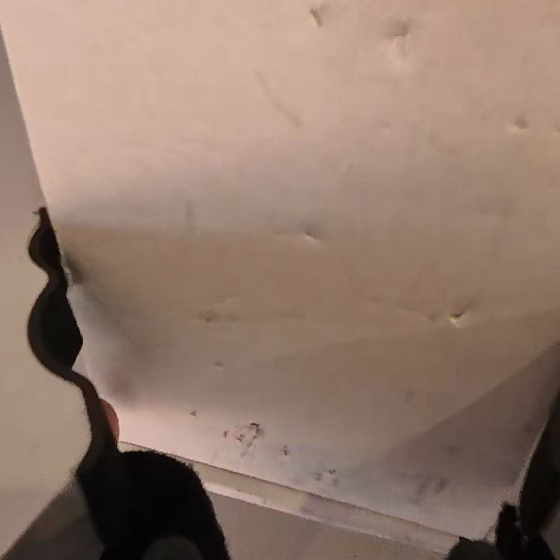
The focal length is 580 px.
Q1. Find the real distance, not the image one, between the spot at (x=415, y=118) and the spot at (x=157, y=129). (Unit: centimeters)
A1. Around 4 centimeters, point to point.

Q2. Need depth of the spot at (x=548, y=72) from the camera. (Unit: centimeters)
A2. The spot at (x=548, y=72) sits about 7 centimeters away.

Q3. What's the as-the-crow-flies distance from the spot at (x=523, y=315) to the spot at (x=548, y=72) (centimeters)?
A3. 4 centimeters or so.

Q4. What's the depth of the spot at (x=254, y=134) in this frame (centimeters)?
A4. Close to 9 centimeters.

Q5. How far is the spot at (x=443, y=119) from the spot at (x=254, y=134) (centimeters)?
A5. Looks like 3 centimeters.

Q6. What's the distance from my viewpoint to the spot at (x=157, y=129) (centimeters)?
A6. I'd estimate 9 centimeters.

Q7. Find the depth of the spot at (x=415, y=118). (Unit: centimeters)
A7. About 8 centimeters.

